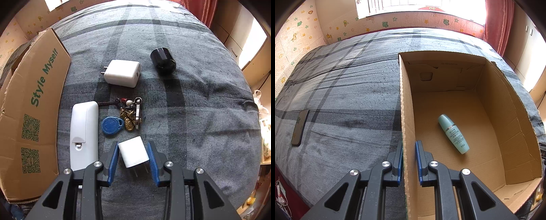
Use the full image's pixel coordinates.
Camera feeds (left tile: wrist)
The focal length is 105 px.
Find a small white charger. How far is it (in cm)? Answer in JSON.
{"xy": [134, 151], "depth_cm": 10.6}
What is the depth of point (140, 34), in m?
0.208
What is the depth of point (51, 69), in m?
0.130
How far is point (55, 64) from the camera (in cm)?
14.1
